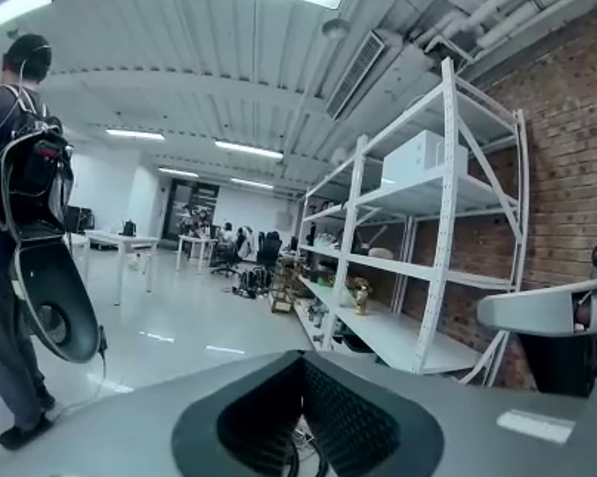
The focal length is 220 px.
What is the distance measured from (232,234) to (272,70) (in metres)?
3.866

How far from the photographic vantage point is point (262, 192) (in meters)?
5.525

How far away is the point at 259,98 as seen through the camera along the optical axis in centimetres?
242.0

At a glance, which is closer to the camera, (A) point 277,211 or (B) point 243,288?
(B) point 243,288

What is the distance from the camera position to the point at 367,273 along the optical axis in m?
2.429

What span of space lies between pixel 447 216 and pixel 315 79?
2347 mm

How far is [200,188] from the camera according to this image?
5211mm

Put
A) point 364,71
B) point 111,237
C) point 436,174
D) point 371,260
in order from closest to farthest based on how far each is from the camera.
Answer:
point 436,174, point 371,260, point 364,71, point 111,237

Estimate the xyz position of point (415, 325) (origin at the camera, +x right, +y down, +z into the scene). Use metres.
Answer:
(0.834, 0.619, 1.413)

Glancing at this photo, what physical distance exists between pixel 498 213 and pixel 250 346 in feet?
7.189

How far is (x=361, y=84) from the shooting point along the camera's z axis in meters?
1.868

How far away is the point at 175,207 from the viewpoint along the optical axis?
16.701ft

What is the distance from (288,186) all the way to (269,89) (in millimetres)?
3099

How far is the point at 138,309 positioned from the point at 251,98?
9.047ft

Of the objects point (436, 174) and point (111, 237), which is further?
point (111, 237)

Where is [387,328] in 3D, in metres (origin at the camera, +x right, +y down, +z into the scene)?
(0.562, 0.568, 1.288)

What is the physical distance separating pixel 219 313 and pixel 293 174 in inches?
152.41

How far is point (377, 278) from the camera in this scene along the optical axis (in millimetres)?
2215

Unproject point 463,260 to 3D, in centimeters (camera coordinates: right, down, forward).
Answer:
(110.3, 14.5, 129.0)

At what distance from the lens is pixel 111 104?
109.02 inches

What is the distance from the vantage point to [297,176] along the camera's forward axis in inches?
213.01

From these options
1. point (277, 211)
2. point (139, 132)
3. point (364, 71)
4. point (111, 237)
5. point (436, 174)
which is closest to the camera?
point (436, 174)

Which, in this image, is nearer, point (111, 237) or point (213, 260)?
point (111, 237)
